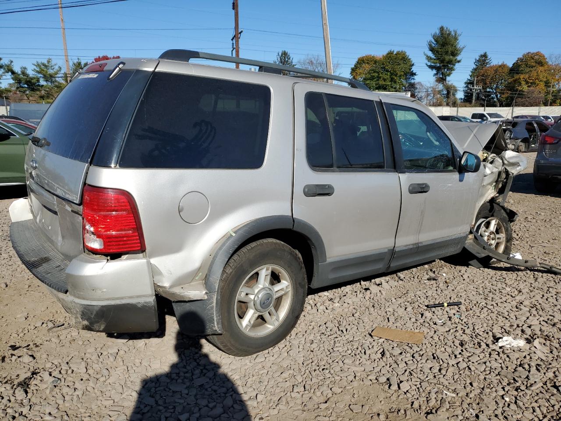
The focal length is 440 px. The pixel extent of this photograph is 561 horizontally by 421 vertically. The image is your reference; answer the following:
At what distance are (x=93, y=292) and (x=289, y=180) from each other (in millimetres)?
1440

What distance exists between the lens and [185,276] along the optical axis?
2.69 meters

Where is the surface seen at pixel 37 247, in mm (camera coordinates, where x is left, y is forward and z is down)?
(1753, 3150, 267)

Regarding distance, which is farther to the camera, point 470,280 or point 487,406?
point 470,280

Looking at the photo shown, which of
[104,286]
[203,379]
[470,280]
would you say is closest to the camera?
[104,286]

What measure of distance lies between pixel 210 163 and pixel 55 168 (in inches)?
40.5

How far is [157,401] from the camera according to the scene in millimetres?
2676

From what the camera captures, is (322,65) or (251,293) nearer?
(251,293)

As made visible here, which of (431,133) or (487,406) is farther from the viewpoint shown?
(431,133)

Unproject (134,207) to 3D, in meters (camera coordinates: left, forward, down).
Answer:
(0.82, 2.45, -0.02)

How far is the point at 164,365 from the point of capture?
3.05m

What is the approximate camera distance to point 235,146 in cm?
287

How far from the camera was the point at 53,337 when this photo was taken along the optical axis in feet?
11.0

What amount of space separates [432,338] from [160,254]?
88.1 inches

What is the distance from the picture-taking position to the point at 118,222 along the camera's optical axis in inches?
96.3

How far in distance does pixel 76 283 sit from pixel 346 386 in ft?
5.86

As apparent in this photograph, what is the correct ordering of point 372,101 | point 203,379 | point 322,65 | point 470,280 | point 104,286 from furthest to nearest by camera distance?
point 322,65 → point 470,280 → point 372,101 → point 203,379 → point 104,286

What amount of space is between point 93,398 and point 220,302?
3.13 ft

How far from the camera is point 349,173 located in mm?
3439

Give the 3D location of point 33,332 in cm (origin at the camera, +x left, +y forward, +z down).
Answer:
(193, 342, 95)

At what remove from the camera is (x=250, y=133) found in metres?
2.97

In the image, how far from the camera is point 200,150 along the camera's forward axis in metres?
2.71

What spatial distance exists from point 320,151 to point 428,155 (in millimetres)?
1410
